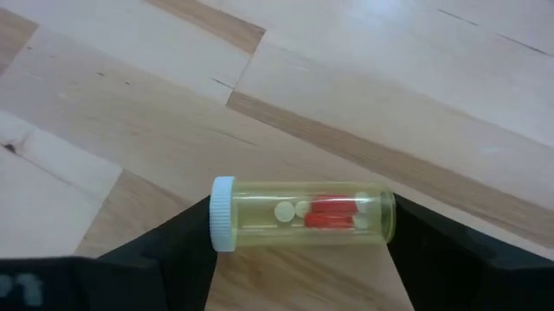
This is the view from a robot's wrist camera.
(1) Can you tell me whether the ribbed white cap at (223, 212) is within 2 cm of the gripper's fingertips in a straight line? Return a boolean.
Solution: false
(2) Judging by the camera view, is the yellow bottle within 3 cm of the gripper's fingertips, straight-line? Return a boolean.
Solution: true
